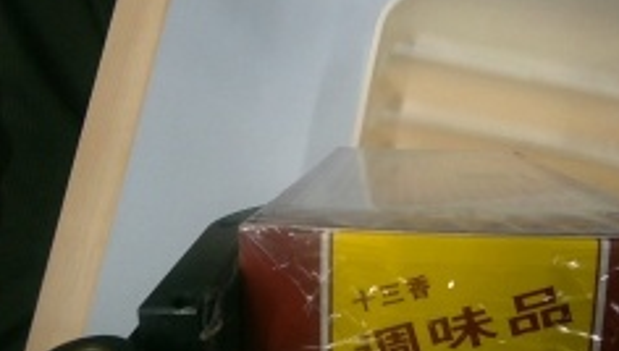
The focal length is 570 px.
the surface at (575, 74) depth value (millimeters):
273
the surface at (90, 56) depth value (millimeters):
353
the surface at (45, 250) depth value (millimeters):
348
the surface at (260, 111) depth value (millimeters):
307
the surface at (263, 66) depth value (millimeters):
310
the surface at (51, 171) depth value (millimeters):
346
